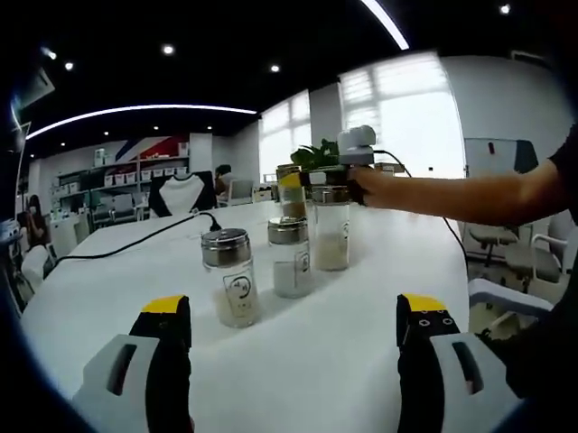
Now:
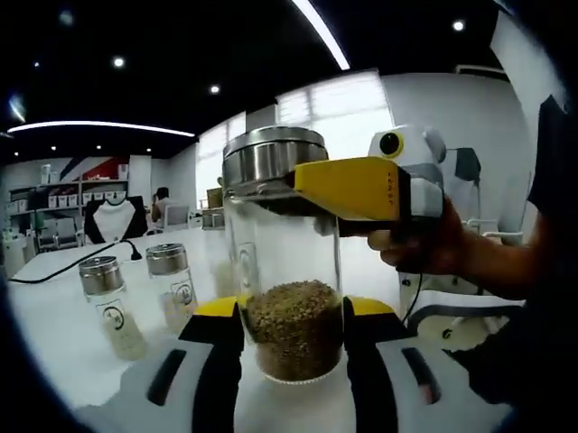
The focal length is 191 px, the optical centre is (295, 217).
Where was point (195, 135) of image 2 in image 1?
[257, 113]
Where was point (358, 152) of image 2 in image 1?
[425, 135]
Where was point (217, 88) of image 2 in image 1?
[277, 68]
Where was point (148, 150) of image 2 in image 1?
[209, 128]
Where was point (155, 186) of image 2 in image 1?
[217, 162]
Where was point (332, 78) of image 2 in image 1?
[393, 58]
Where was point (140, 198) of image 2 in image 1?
[209, 172]
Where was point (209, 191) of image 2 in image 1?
[279, 167]
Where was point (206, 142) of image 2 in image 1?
[269, 120]
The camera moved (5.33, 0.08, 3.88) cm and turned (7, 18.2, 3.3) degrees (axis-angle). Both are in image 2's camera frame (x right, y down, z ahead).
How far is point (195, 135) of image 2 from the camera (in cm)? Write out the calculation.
Same point in image 1: (257, 113)
Lens distortion: too large to triangulate
Estimated depth ~ 351.7 cm
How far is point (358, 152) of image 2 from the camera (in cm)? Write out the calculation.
Same point in image 1: (425, 135)
Lens distortion: too large to triangulate
Estimated depth ~ 208.5 cm
